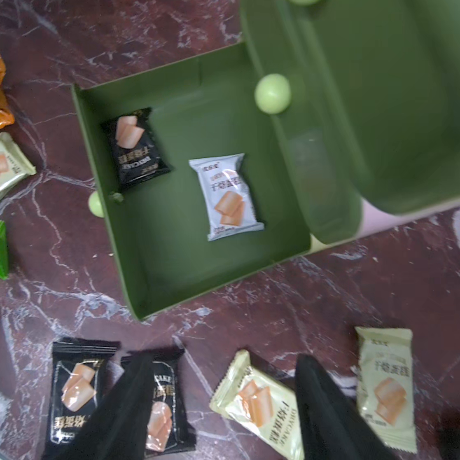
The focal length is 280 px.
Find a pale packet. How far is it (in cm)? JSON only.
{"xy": [250, 399], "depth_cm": 23.4}
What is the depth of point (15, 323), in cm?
25.1
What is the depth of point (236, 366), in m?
0.248
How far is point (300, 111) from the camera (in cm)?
17.1
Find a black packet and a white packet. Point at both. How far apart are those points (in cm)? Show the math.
Black packet: at (141, 164), depth ≈ 27.5 cm
White packet: at (226, 190), depth ≈ 27.0 cm
Offset across the image ≈ 8.7 cm
Depth offset = 27.5 − 27.0 = 0.5 cm
Straight-line distance = √(offset across the image² + depth offset²) = √(8.7² + 0.5²) = 8.7 cm
